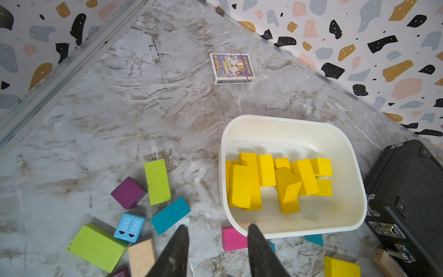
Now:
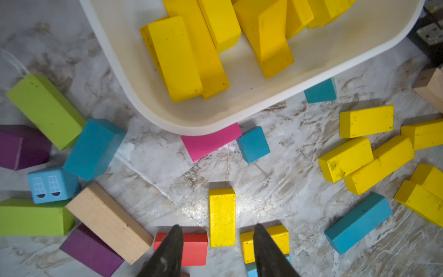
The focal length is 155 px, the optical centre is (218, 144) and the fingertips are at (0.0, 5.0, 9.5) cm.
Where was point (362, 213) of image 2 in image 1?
out of view
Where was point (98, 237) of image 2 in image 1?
out of view
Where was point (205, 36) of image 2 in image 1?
[257, 179]
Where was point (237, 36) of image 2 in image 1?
[273, 185]
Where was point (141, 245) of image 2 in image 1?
out of view
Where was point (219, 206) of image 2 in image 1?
out of view
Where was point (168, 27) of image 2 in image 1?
[243, 169]
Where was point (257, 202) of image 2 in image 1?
out of view
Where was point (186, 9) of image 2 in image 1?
[251, 163]
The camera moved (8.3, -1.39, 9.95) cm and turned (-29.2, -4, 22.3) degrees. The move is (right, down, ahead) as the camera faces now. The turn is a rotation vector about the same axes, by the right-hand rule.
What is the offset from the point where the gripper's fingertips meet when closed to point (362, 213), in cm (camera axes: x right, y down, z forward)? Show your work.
In image 1: out of view, so can't triangulate
Depth ≈ 20.5 cm
Right of the camera ≈ 19.0 cm
Down from the camera ≈ 8.6 cm
Offset = (right, down, depth) − fingertips = (19.0, 8.6, 20.5) − (0.0, 5.0, 9.5) = (19.0, 3.6, 11.0) cm
Is that point where the fingertips would close? no
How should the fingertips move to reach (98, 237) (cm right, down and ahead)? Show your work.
In image 1: out of view, so can't triangulate
Depth ≈ 16.6 cm
Right of the camera ≈ -12.9 cm
Down from the camera ≈ 9.3 cm
Offset = (right, down, depth) − fingertips = (-12.9, 9.3, 16.6) − (0.0, 5.0, 9.5) = (-12.9, 4.3, 7.1) cm
Is that point where the fingertips would close? no
